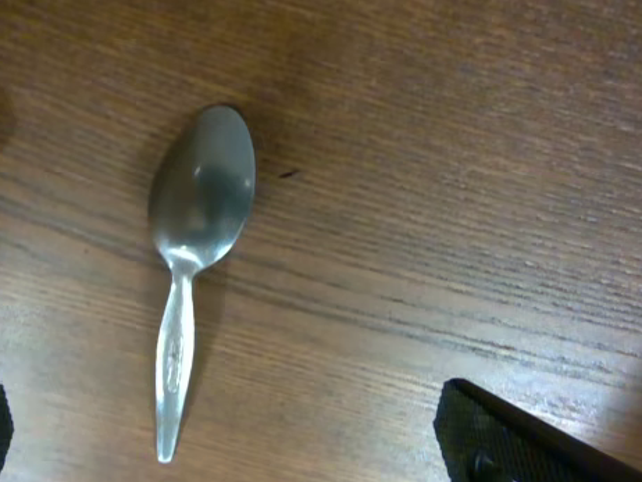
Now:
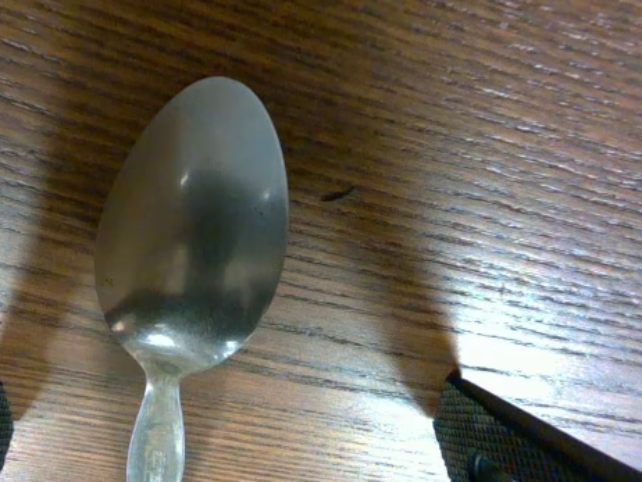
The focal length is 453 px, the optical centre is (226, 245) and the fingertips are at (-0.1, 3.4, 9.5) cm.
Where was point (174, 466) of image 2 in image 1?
[186, 350]
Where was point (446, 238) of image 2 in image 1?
[358, 204]
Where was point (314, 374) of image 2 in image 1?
[281, 297]
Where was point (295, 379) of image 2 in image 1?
[268, 301]
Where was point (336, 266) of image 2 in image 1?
[291, 220]
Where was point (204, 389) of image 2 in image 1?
[211, 306]
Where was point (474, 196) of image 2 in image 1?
[372, 178]
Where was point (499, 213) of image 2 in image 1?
[389, 188]
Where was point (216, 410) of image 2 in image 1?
[217, 322]
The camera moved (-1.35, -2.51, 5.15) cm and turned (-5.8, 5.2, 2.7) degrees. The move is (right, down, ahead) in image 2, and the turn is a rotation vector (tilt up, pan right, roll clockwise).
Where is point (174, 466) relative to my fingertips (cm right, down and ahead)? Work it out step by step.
Same point in image 1: (186, 350)
Lens distortion: small
Corrected for the turn = (186, 350) rotated by (5.8, -5.2, -2.7) degrees = (149, 306)
Disparity in y = 306 − 466 = -160 px
Pixels from centre = 306 − 245 = 61 px
Depth = (focal length × move down − pixels from centre × move ahead) / disparity = (453 × (-2.51) − 61 × 5.15) / (-160) = (-1137.03 − 314.15) / (-160) = -1451.18 / (-160) = 9.1 cm
Right of the camera = (x − centre x) × depth / focal length = (174 − 226) × 9.1 / 453 = -1.0 cm
Down from the camera = (y − centre y) × depth / focal length = (466 − 245) × 9.1 / 453 = 4.4 cm
From the fingertips = (right, down, depth) − fingertips = (-1.0, 4.4, 9.1) − (-0.1, 3.4, 9.5) = (-0.9, 1.0, -0.4) cm
Between the fingers? yes
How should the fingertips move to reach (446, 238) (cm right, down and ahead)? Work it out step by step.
Same point in image 1: (358, 204)
Lens distortion: small
Corrected for the turn = (358, 204) rotated by (5.8, -5.2, -2.7) degrees = (313, 153)
Disparity in x = 313 − 446 = -133 px
Pixels from centre = 313 − 226 = 87 px
Depth = (focal length × move right − pixels from centre × move ahead) / disparity = (453 × (-1.35) − 87 × 5.15) / (-133) = (-611.55 − 448.05) / (-133) = -1059.6 / (-133) = 8.0 cm
Right of the camera = (x − centre x) × depth / focal length = (446 − 226) × 8.0 / 453 = 3.9 cm
Down from the camera = (y − centre y) × depth / focal length = (238 − 245) × 8.0 / 453 = -0.1 cm
From the fingertips = (right, down, depth) − fingertips = (3.9, -0.1, 8.0) − (-0.1, 3.4, 9.5) = (4.0, -3.5, -1.5) cm
Between the fingers? no
